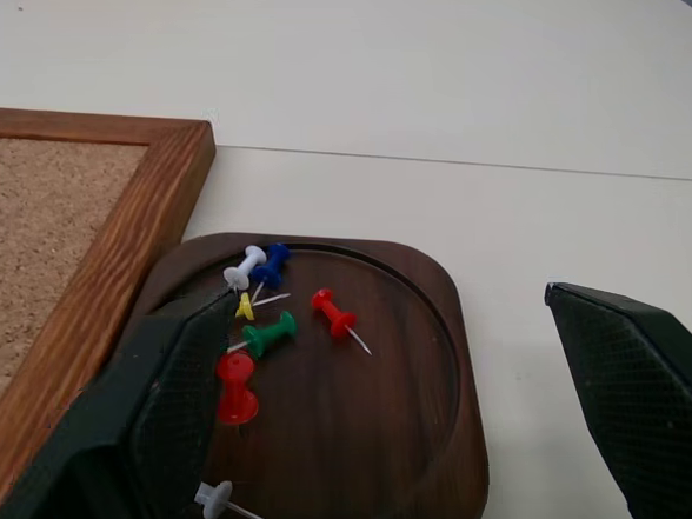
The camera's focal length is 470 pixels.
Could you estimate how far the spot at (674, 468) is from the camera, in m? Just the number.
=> 0.064
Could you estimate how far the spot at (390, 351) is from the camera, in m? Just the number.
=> 0.125
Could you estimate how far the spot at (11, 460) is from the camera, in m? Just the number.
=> 0.096
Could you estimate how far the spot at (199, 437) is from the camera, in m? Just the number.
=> 0.077
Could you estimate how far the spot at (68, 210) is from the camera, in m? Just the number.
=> 0.152
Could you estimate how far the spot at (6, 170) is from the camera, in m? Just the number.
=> 0.165
